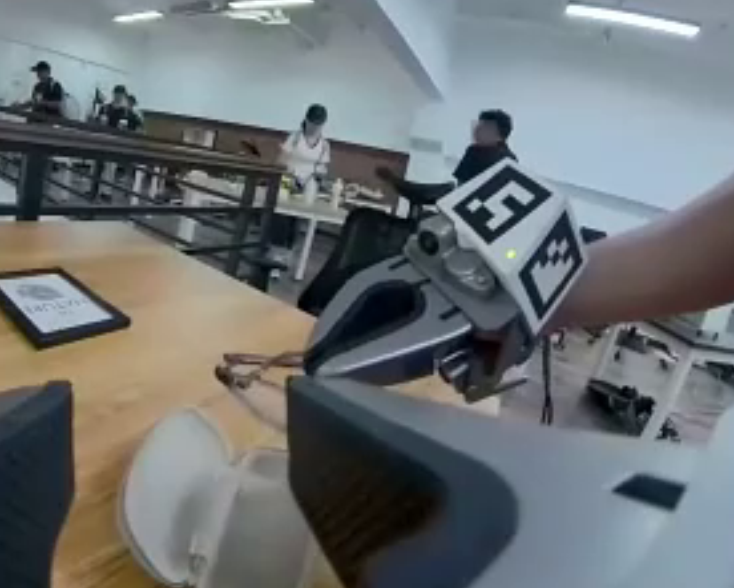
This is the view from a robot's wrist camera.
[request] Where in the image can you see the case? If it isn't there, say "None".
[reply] <224, 522>
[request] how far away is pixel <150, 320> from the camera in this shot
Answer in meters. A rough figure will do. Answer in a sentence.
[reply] Seen from the camera, pixel <150, 320> lies at a depth of 0.6 m.
